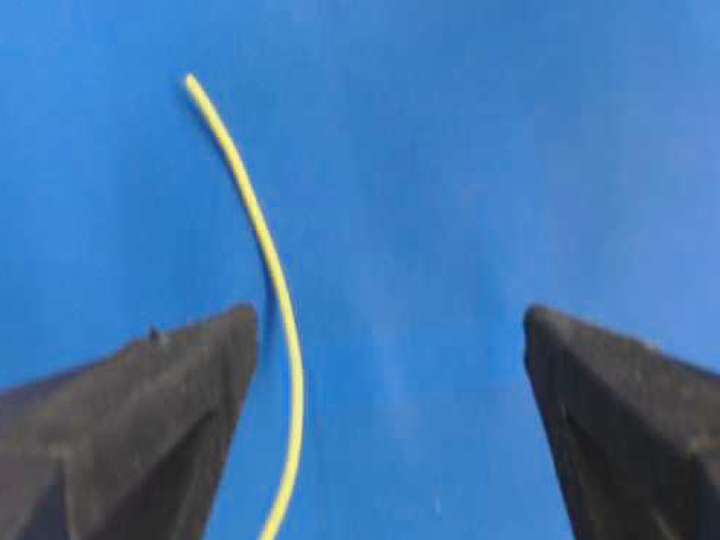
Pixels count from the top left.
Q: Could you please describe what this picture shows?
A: The picture shows a thin, curved yellow strand lying on a plain blue surface, with two dark gripper fingers at the lower left and lower right.
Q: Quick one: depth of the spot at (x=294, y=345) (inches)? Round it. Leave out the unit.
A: 10
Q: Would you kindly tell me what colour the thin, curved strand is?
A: The thin, curved strand is yellow.
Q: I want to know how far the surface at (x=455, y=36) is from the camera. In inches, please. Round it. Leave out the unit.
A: 10
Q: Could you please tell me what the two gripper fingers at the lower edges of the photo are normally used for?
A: They are normally used for grasping and holding objects.
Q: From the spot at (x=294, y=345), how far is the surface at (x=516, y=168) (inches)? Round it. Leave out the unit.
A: 3
